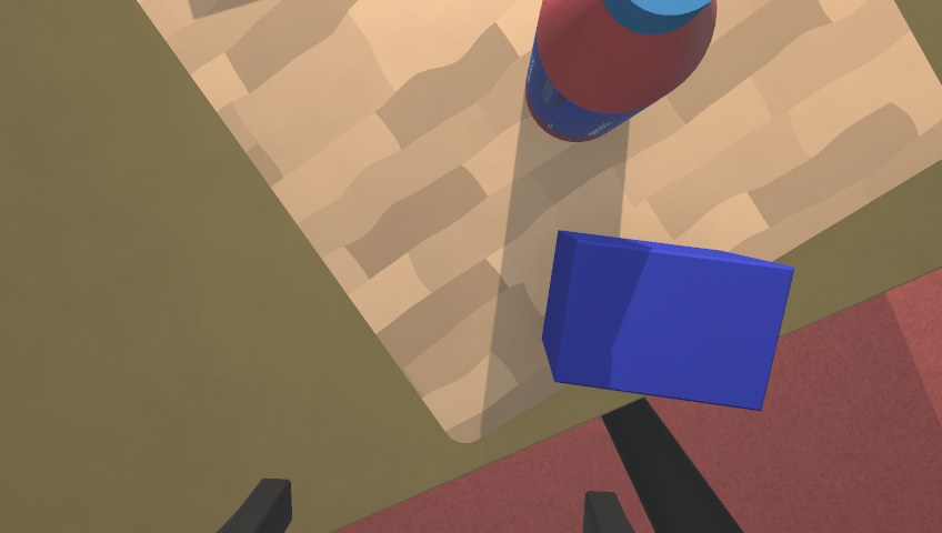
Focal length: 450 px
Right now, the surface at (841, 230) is 25.0 cm from the gripper tips.
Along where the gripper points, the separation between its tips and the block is 7.2 cm.
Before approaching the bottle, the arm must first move 5.0 cm to the right and 12.3 cm up.
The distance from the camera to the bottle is 13.4 cm.
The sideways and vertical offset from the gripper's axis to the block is 8.7 cm to the right and 3.3 cm up.
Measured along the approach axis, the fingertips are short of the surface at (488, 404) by 13.8 cm.
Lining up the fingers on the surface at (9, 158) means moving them 26.3 cm to the left and 10.4 cm up.
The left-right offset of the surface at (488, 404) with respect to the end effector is 1.6 cm to the right.
